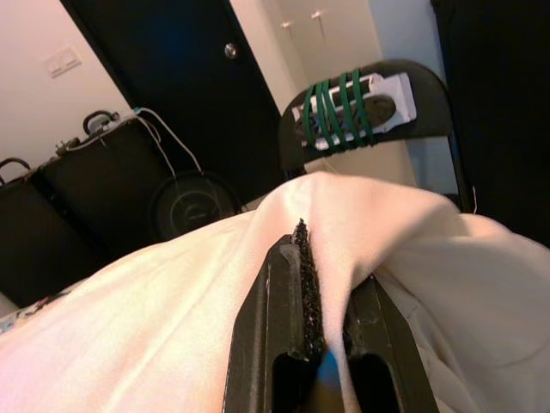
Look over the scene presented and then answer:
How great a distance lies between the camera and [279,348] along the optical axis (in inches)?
2.49

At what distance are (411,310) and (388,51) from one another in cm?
85.4

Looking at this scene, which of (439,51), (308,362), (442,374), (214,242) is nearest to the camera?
(308,362)

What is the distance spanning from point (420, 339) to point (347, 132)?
752mm

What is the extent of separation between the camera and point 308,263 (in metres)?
0.080

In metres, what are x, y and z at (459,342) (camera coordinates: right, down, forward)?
(0.057, 0.044, 0.105)

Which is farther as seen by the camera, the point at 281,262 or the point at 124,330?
the point at 124,330

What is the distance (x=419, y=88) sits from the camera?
73.7 centimetres

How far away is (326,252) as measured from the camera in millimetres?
82

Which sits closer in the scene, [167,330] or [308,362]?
[308,362]

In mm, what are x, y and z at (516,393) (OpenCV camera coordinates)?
(71, 57, 101)

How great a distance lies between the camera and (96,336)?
114 mm

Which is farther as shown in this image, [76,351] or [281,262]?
[76,351]

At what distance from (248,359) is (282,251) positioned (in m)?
0.026

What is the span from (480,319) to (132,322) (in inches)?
4.36

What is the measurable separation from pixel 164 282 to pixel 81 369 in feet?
0.121

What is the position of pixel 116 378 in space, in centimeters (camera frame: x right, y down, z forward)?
(-4.4, 4.9, 9.5)

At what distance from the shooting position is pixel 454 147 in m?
0.734

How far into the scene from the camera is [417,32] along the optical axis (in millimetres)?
818

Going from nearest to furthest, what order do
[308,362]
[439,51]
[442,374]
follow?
[308,362], [442,374], [439,51]

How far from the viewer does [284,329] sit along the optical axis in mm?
66

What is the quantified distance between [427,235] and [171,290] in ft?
0.287

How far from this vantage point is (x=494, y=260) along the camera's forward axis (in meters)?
0.105
